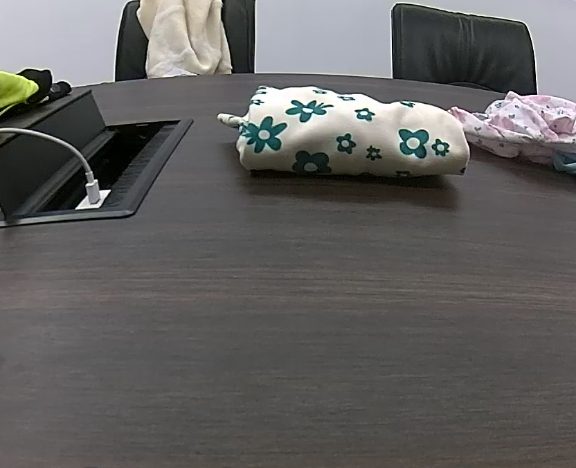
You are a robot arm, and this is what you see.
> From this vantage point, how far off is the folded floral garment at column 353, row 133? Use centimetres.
38.2 cm
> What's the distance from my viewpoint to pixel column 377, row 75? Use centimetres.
248.5 cm
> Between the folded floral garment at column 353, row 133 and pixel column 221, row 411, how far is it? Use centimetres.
26.0 cm
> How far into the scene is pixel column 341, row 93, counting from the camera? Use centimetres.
78.4 cm
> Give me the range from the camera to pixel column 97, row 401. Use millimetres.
178 mm
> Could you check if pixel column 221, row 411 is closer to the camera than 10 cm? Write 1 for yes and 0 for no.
0
